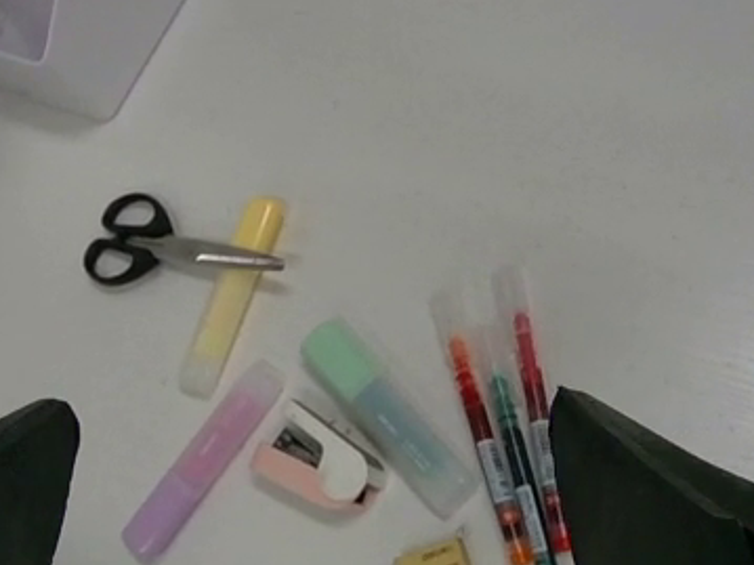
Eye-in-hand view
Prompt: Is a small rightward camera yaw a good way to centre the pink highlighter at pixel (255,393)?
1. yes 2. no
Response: 2

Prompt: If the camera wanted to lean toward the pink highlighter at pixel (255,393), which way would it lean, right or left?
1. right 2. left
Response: 2

